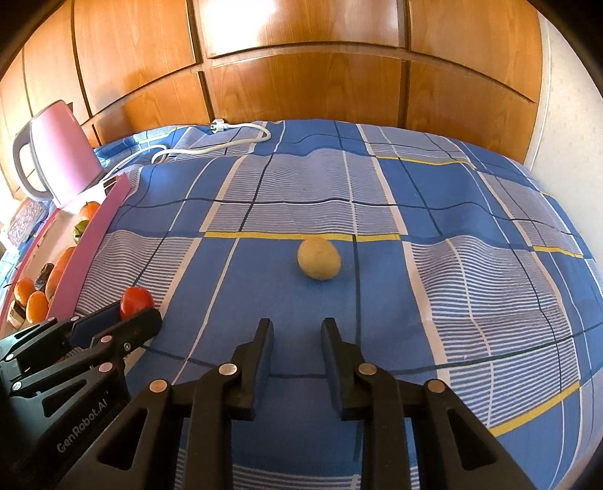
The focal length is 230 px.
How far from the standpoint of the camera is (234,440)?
0.083m

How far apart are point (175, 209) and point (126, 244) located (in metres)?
0.066

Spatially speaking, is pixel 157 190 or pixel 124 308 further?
pixel 157 190

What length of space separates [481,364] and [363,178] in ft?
0.663

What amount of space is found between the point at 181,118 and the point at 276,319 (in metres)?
0.492

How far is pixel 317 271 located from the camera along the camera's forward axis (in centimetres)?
13.9

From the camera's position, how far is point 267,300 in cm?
14.0

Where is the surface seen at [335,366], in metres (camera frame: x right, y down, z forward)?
(0.015, 0.039, 0.081)

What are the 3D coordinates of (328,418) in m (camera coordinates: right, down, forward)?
(0.015, 0.073, 0.090)

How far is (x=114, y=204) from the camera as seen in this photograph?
232 mm

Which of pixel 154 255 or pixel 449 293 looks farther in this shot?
pixel 154 255

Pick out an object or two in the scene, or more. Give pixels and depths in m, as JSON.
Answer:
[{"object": "round yellow-brown fruit", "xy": [319, 258], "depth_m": 0.137}]

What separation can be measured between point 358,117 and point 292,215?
1.050 feet

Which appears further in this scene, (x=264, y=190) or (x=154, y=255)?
(x=264, y=190)

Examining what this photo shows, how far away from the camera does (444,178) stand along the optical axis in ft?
0.733

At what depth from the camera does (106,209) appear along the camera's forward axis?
21.3cm

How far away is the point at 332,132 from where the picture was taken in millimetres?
308

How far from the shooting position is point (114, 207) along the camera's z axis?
0.231 metres
